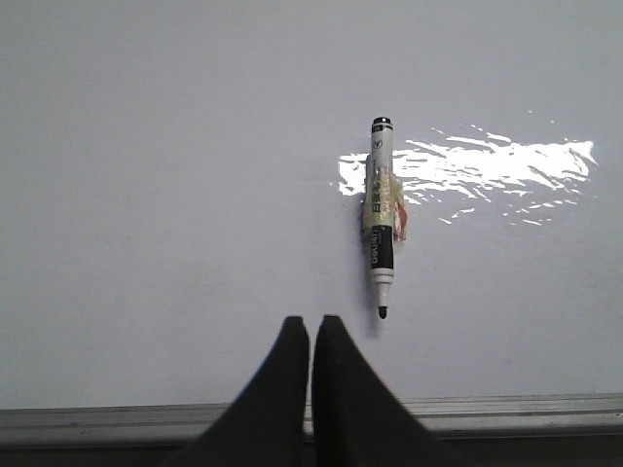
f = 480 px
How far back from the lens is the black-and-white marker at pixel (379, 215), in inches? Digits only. 12.0
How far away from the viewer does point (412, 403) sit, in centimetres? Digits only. 28.4
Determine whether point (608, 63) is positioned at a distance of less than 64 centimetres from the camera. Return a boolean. true
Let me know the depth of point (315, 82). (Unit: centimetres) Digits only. 37.7
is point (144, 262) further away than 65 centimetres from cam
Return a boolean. false
